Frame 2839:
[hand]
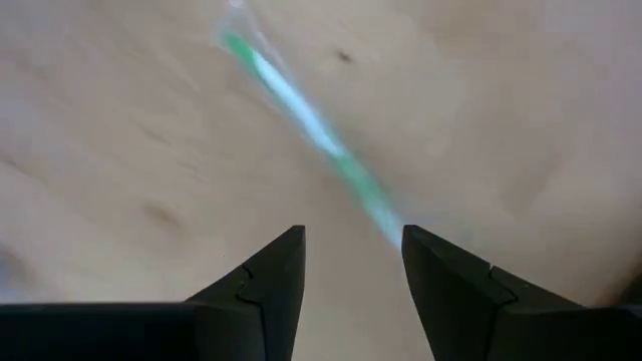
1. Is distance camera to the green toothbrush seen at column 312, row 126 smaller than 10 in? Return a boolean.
True
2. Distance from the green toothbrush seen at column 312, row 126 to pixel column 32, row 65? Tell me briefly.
Roughly 6.5 in in a straight line.
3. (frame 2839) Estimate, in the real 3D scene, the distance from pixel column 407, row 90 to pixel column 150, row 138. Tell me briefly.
About 5.7 in apart.
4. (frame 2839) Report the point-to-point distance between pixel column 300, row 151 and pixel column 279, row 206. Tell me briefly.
Straight line: 1.3 in.
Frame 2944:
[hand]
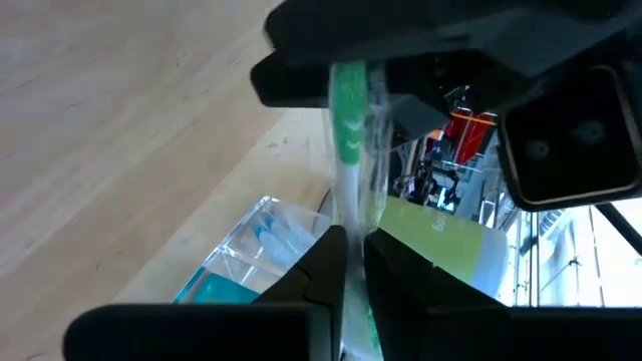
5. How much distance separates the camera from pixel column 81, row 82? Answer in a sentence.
That's 4.3 in.
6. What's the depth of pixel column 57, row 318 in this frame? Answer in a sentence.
The camera is 5.0 in from pixel column 57, row 318.
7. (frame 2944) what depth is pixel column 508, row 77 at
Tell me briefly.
Somewhere near 4.8 in.
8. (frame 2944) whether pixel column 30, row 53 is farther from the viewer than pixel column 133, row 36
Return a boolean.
False
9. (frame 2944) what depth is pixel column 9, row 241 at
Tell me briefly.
Looks like 4.1 in.
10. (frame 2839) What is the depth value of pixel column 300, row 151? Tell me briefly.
Roughly 7.1 in from the viewpoint.
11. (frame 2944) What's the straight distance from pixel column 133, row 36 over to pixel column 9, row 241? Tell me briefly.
Roughly 3.2 in in a straight line.
